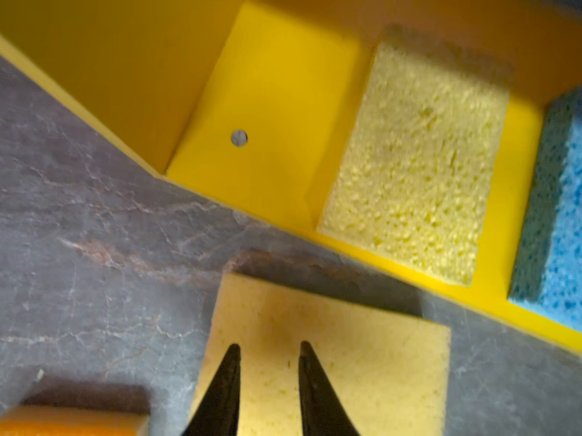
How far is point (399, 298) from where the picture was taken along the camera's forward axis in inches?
5.86

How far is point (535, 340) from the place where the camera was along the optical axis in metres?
0.154

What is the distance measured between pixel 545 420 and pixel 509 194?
0.118 m

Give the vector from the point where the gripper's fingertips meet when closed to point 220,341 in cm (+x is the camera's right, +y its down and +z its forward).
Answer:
(-2.5, 0.5, 1.9)

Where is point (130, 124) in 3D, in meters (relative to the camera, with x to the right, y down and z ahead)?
(-0.066, -0.036, 0.095)

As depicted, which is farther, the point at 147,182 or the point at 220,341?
the point at 147,182

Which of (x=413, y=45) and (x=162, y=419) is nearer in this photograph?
(x=162, y=419)

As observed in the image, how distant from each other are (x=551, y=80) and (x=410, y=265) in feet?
0.485

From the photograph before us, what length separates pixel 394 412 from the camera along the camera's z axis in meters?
0.118

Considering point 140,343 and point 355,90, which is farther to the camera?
point 355,90

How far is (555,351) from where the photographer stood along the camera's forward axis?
155mm

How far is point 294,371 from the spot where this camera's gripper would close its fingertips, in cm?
2.7

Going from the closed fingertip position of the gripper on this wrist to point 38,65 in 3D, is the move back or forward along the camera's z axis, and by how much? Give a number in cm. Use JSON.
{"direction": "back", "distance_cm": 3.9}

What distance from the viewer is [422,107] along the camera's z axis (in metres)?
0.137

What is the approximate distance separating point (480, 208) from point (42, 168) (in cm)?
24.5

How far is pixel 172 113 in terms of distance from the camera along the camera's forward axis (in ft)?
0.391

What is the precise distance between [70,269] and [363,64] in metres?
0.206

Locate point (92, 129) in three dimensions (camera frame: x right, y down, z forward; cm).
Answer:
(-12.4, -5.2, 14.3)

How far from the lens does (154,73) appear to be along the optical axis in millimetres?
96

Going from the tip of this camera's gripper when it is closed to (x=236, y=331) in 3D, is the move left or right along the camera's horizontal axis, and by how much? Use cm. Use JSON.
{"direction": "left", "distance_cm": 1.8}

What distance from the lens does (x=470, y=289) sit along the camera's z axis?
0.140m

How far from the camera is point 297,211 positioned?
0.450ft

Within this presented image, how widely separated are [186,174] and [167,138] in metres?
0.020

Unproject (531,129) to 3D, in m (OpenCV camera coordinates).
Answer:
(0.141, -0.049, 0.158)

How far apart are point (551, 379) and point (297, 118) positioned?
0.655 ft
